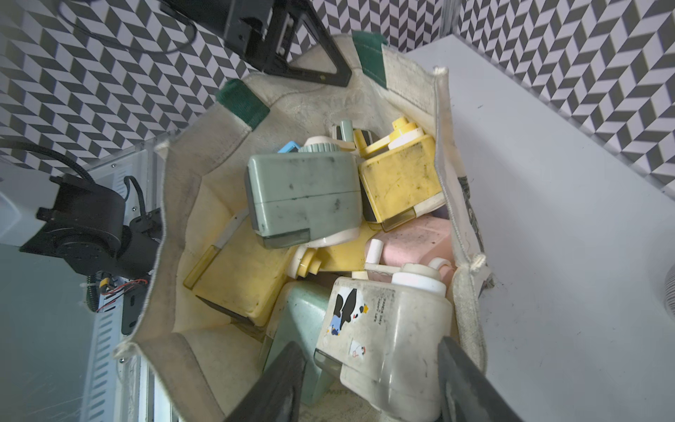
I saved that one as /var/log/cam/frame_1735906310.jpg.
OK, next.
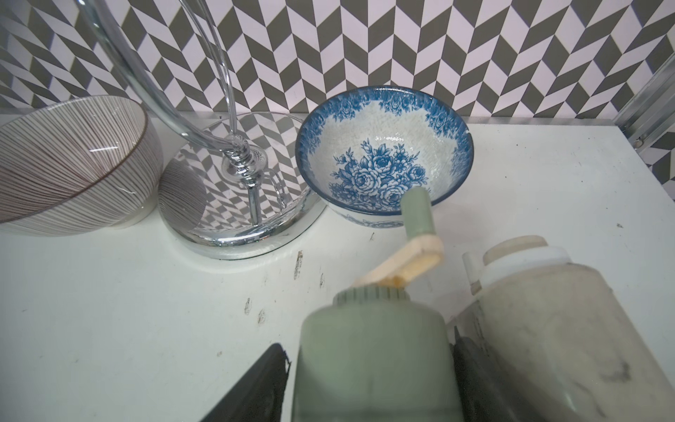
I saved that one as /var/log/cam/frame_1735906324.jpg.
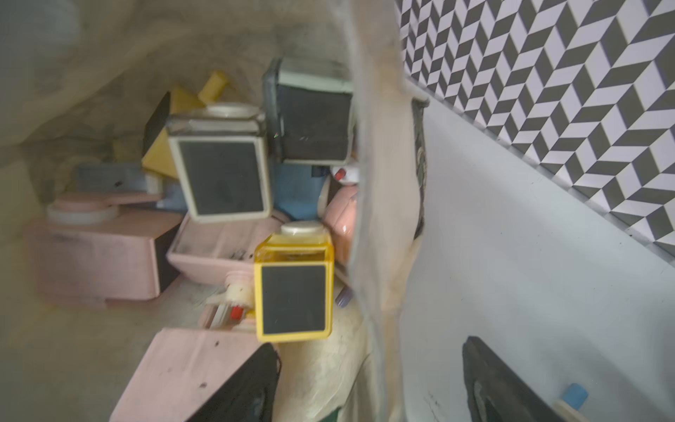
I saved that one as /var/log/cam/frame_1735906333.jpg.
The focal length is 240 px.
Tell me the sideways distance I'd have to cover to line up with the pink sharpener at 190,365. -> 9.8 cm left
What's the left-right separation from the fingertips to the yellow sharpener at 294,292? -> 3.4 cm left
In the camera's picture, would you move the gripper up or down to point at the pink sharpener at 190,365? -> down
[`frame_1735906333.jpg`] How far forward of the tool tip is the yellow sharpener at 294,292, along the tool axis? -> 4.5 cm
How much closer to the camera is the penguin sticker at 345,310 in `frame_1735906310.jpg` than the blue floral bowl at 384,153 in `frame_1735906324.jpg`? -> 6.1 cm
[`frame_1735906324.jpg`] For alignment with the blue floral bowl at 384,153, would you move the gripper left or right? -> right
